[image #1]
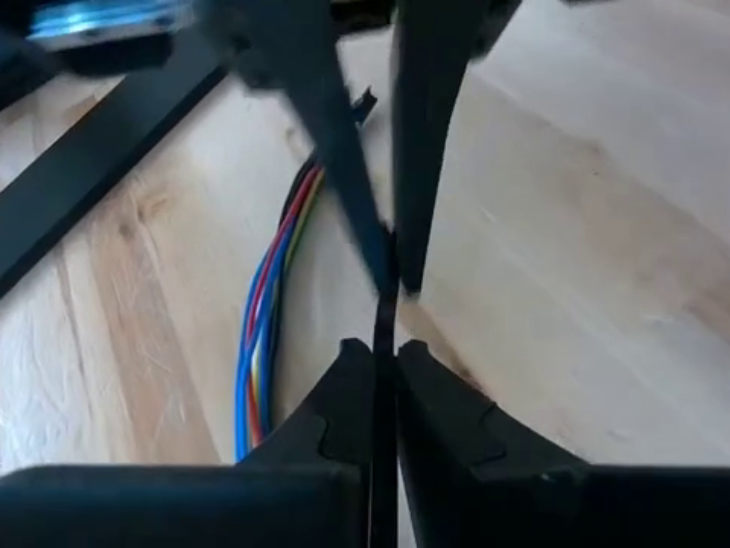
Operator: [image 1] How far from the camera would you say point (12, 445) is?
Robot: 19.3 cm
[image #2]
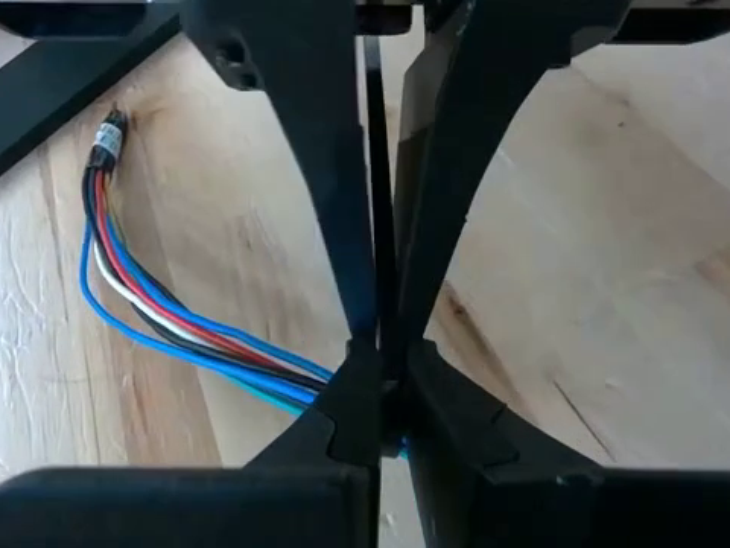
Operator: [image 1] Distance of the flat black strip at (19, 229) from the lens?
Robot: 25.4 cm
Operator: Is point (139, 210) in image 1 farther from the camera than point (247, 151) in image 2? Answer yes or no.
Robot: yes
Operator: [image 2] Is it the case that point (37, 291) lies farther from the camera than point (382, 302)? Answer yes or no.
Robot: yes
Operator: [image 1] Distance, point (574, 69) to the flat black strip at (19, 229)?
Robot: 28.7 cm
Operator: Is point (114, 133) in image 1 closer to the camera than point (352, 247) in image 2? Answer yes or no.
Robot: no
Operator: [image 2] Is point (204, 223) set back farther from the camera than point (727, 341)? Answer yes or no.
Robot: yes
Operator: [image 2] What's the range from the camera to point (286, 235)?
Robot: 18.3 cm
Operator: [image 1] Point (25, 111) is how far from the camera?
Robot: 35.8 cm
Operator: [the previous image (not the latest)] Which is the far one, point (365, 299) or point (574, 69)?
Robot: point (574, 69)
